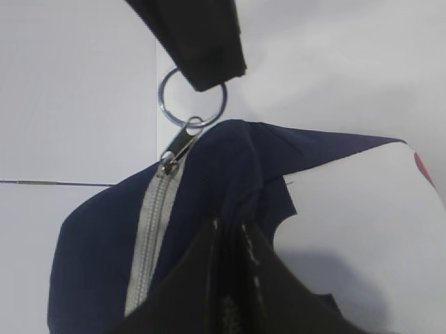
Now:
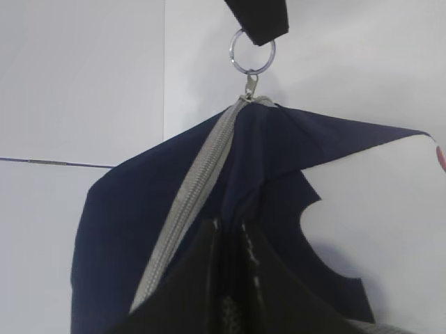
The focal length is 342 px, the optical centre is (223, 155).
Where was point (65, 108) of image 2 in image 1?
[54, 127]
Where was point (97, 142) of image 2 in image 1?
[88, 159]
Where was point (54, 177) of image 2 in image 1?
[45, 197]
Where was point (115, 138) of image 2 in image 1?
[107, 154]
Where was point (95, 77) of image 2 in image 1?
[84, 93]
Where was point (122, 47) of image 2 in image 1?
[110, 61]
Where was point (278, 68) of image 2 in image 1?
[267, 76]
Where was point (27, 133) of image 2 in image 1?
[15, 155]
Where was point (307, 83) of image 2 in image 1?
[297, 90]
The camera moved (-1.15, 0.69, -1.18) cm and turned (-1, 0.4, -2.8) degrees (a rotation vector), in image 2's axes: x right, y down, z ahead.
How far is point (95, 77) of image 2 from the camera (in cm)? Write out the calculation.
Same point in image 1: (84, 93)
Lens distortion: small
Without the rotation = (84, 93) rotated by (1, -0.4, 2.8) degrees = (84, 80)
Disparity in x = 84 − 95 = -11 px
Pixels from centre = 84 − 223 = -139 px
Depth = (focal length × move right − pixels from centre × move ahead) ÷ disparity = (342 × (-1.15) − (-139) × (-1.18)) ÷ (-11) = (-393.3 − 164.02) ÷ (-11) = -557.32 ÷ (-11) = 50.7 cm
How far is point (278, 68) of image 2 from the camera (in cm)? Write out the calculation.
Same point in image 1: (267, 76)
Lens distortion: small
Without the rotation = (267, 76) rotated by (1, -0.4, 2.8) degrees = (269, 72)
Disparity in x = 269 − 278 = -9 px, too small to triangulate
Depth ≈ 39.4 cm
